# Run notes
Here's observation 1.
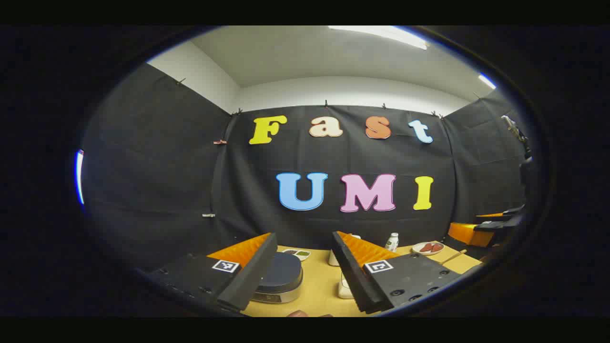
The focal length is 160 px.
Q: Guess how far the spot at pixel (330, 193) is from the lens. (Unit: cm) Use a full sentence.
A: Measured from the camera, the spot at pixel (330, 193) is 72.4 centimetres away.
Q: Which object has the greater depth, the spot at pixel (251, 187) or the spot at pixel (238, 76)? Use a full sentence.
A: Of the spot at pixel (251, 187) and the spot at pixel (238, 76), the more distant from the viewpoint is the spot at pixel (238, 76).
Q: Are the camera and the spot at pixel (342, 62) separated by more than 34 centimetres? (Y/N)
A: Y
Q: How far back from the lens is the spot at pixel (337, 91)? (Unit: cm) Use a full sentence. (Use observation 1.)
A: Measured from the camera, the spot at pixel (337, 91) is 88.4 centimetres away.
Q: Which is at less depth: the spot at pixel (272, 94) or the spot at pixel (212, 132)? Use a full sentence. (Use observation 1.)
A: Depth-wise, of the spot at pixel (272, 94) and the spot at pixel (212, 132), the nearer is the spot at pixel (212, 132).
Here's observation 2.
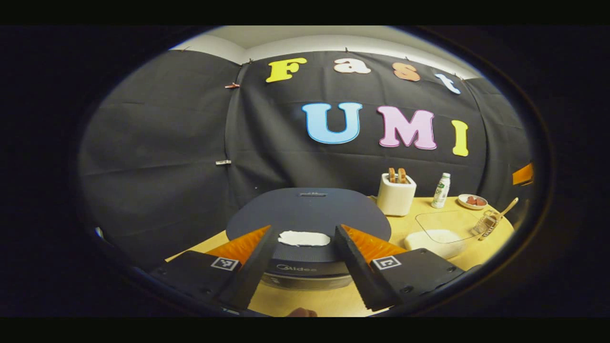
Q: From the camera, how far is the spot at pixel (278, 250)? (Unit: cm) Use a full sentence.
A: The spot at pixel (278, 250) lies at roughly 13.5 centimetres from the camera.
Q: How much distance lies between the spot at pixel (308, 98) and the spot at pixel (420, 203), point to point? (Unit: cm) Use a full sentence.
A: The actual distance between the spot at pixel (308, 98) and the spot at pixel (420, 203) is close to 87.5 centimetres.
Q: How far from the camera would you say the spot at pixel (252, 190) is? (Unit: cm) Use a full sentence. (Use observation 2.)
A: The distance between the camera and the spot at pixel (252, 190) comes out to 101.3 centimetres.
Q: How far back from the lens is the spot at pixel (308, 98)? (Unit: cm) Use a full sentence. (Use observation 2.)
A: The camera is separated from the spot at pixel (308, 98) by 77.5 centimetres.
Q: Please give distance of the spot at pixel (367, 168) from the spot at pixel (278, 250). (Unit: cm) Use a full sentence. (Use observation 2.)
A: The straight-line distance between the spot at pixel (367, 168) and the spot at pixel (278, 250) is 77.4 centimetres.
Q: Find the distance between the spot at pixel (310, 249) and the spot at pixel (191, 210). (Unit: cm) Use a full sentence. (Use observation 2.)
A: The distance separating the spot at pixel (310, 249) and the spot at pixel (191, 210) is roughly 88.6 centimetres.
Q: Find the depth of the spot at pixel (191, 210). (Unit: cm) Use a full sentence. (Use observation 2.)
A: The distance from the camera to the spot at pixel (191, 210) is 68.2 centimetres.
